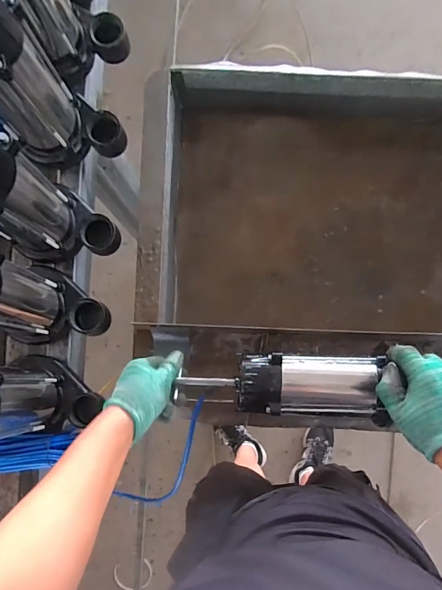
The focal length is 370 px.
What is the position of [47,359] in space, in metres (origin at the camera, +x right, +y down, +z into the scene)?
(-0.275, 0.118, 0.611)

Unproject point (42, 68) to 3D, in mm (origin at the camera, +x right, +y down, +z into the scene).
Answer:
(-230, -278, 600)

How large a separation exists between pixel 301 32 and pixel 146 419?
1.687m

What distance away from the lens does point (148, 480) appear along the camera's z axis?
1198mm

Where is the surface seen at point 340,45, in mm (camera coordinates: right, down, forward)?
(516, -972, 1765)

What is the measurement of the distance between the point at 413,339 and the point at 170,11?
1683 mm

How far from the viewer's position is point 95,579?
140.9 centimetres

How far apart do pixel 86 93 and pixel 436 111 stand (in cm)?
60.0

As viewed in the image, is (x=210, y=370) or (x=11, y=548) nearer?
(x=11, y=548)

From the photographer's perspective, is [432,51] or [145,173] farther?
[432,51]

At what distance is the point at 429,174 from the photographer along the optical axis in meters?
0.724

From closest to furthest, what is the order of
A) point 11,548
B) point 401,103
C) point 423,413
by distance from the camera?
point 11,548, point 423,413, point 401,103

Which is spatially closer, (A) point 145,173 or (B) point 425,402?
(B) point 425,402

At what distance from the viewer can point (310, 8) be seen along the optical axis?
1813 mm

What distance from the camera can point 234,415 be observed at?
22.32 inches

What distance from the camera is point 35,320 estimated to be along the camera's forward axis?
57.2 cm

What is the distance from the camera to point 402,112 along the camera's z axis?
28.30 inches

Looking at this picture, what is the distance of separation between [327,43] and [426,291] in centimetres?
149.1

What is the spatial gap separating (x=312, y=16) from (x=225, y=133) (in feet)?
4.342

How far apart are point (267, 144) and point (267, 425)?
565 millimetres

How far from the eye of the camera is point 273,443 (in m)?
1.276

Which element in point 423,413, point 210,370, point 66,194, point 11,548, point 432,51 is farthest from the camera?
point 432,51

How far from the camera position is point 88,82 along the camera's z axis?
732mm
